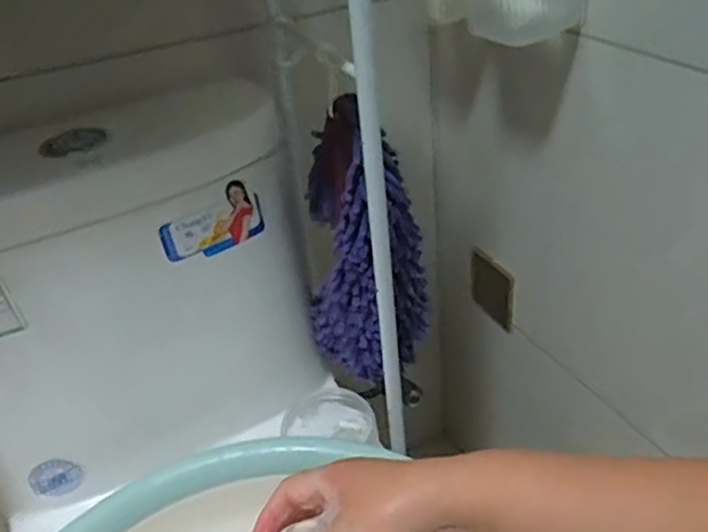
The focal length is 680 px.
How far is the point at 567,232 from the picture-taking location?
920 mm

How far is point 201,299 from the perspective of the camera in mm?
743

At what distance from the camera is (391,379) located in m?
0.709

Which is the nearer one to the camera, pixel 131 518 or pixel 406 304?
pixel 131 518

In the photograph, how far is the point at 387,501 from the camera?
40.0cm

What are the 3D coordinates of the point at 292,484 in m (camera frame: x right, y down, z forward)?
(-0.040, 0.141, 0.446)

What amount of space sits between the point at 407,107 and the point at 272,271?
365 millimetres

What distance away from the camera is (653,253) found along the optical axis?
33.57 inches

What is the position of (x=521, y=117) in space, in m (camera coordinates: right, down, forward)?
(0.199, -0.176, 0.798)

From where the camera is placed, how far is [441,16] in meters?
0.703

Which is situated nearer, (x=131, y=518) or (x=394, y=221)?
(x=131, y=518)

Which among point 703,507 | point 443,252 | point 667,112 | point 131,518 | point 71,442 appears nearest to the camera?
point 703,507

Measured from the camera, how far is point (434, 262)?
1105 millimetres

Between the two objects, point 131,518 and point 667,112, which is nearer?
point 131,518

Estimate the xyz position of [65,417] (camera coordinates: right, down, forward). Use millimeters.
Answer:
(-293, 154, 708)

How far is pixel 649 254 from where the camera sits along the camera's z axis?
0.861m

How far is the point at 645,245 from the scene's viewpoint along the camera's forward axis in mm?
850

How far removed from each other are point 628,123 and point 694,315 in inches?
14.04

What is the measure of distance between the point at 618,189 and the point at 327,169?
0.350 m

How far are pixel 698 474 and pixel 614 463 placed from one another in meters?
0.041

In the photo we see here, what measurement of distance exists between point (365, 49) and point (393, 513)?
33.6 cm

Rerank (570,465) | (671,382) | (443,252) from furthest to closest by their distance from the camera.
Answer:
(443,252) > (671,382) > (570,465)

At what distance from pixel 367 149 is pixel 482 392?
0.835m
